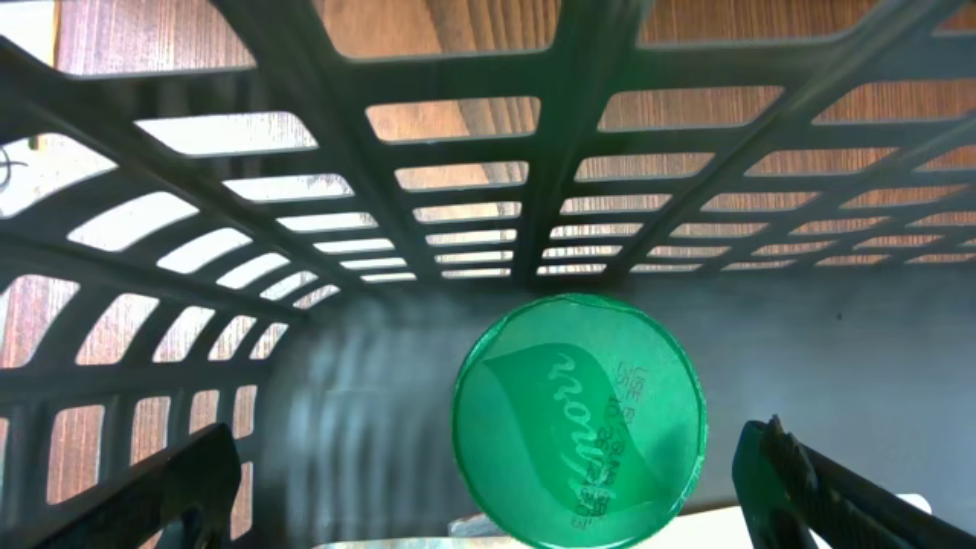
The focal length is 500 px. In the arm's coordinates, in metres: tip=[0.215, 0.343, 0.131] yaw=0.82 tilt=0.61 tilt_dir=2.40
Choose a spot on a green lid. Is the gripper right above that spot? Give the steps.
Green lid: pixel (581, 421)
Where the gripper would land: (485, 426)
Gap right in the picture ≈ 0.025 m
Gap up in the picture ≈ 0.001 m
Picture right, in the arm's axes = (cos(yaw), sin(yaw)) = (cos(0.82), sin(0.82)) = (0.682, 0.731)
Picture up, in the arm's axes = (-sin(yaw), cos(yaw)) = (-0.731, 0.682)
Move = gap right × picture right + gap up × picture up = 0.025 × (0.682, 0.731) + 0.001 × (-0.731, 0.682) = (0.016, 0.019) m
Target = tip + move = (0.215, 0.343) + (0.016, 0.019) = (0.231, 0.362) m
Distance to move = √(0.016² + 0.019²) = 0.025 m
Lined up (within 0.02 m)? 0.025 ≥ 0.02, so no
